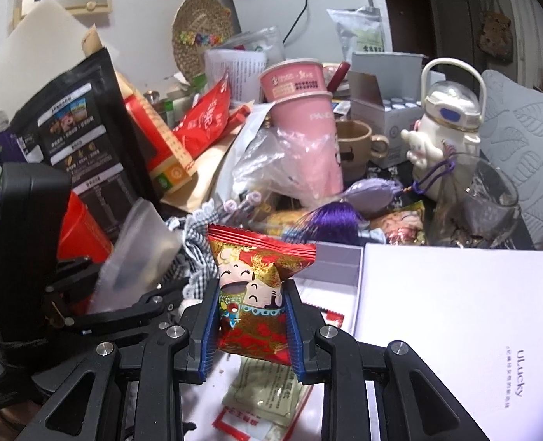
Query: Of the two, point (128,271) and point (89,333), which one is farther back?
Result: point (128,271)
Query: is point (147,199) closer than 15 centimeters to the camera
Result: no
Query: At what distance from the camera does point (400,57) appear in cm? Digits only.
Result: 31.2
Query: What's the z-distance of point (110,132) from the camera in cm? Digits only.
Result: 20.1
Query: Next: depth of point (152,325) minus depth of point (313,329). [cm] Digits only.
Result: 3.5
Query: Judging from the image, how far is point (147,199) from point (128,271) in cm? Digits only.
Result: 15.3
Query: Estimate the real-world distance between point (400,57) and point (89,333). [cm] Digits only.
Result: 53.7
